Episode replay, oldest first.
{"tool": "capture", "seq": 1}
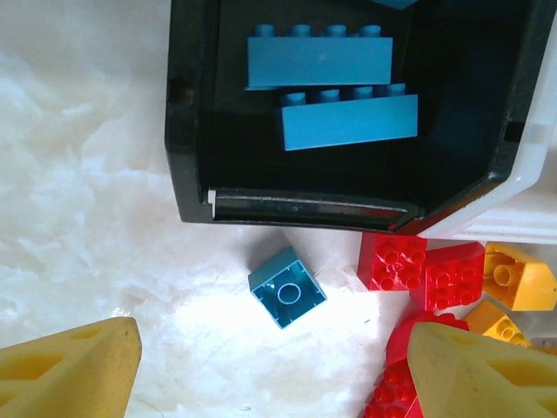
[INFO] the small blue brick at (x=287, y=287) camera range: 0.193 m.
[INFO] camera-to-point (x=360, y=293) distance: 0.220 m.
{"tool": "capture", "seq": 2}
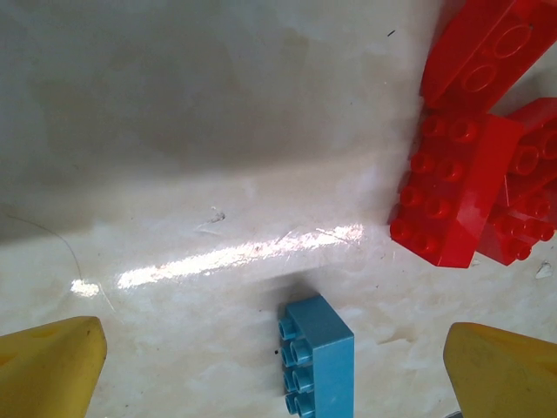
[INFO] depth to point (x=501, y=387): 0.073 m.
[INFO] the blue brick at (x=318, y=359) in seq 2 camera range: 0.138 m.
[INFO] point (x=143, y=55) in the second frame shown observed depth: 0.113 m.
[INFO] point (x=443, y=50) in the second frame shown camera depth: 0.138 m.
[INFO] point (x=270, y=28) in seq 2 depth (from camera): 0.123 m.
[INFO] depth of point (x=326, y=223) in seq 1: 0.167 m.
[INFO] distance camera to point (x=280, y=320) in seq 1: 0.193 m.
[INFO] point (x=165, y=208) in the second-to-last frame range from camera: 0.188 m.
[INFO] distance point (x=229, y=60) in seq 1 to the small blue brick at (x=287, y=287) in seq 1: 0.124 m.
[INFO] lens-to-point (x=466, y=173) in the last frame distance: 0.134 m.
